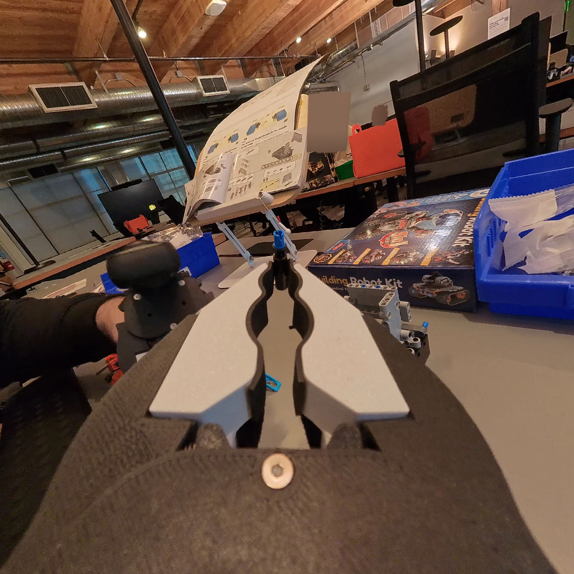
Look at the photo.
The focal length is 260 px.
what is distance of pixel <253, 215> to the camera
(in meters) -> The camera is 2.763 meters from pixel <253, 215>.
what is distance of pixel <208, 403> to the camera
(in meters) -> The camera is 0.064 meters from pixel <208, 403>.
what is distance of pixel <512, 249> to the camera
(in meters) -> The camera is 0.334 meters from pixel <512, 249>.
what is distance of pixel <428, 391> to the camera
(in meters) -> The camera is 0.069 meters from pixel <428, 391>.
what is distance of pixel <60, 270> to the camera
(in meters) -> The camera is 1.650 meters from pixel <60, 270>.
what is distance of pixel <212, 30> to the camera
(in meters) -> The camera is 4.806 meters from pixel <212, 30>.
